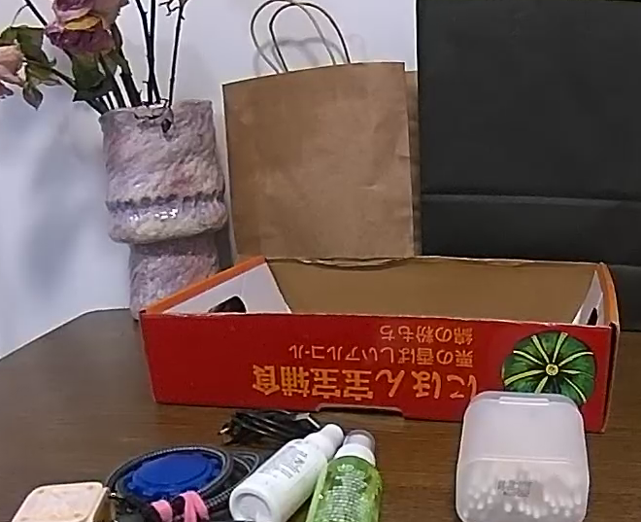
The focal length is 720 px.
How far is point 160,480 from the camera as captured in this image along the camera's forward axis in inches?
14.26

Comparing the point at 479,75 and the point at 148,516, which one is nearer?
the point at 148,516

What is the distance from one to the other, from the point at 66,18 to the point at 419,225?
1.343 ft

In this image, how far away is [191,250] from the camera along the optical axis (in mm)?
780

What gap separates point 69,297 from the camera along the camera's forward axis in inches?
37.13

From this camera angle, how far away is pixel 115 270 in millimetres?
918

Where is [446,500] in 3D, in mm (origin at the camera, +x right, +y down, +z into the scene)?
(66, 122, 355)

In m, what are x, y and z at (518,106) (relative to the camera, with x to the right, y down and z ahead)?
(0.182, -0.153, 0.660)

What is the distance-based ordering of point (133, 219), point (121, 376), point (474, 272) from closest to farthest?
point (121, 376) < point (474, 272) < point (133, 219)

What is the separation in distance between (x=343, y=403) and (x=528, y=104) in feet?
1.167

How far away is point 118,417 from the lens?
510mm

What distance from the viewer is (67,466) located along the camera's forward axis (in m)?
0.433

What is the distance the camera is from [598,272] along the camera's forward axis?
592 millimetres

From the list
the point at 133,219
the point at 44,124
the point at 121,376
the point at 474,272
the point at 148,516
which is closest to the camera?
the point at 148,516

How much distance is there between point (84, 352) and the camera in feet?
2.311

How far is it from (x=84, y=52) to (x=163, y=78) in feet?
0.595

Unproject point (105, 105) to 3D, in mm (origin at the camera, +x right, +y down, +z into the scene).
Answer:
(-236, -183, 775)

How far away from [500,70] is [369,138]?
0.512 feet

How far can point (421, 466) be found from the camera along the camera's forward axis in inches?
15.60

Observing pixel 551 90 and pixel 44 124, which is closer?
pixel 551 90

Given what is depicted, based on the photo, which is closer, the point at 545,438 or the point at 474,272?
the point at 545,438

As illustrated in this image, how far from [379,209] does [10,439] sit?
1.394ft

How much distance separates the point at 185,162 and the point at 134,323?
0.192m
